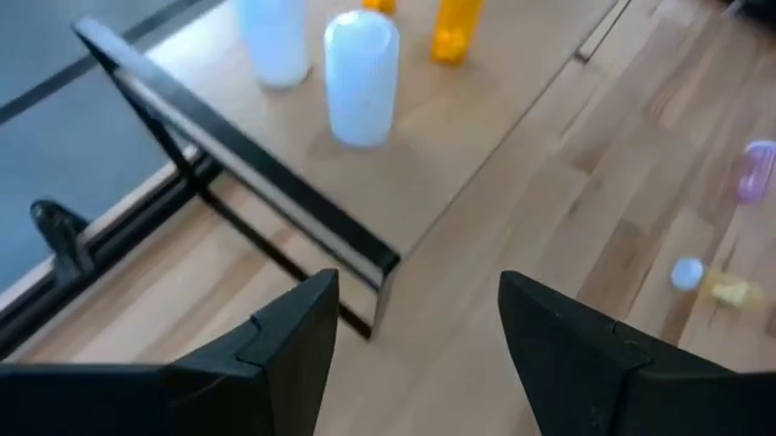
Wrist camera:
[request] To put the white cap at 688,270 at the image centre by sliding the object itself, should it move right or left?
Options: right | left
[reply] left
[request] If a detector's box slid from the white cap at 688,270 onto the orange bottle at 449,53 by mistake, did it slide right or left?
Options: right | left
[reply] left
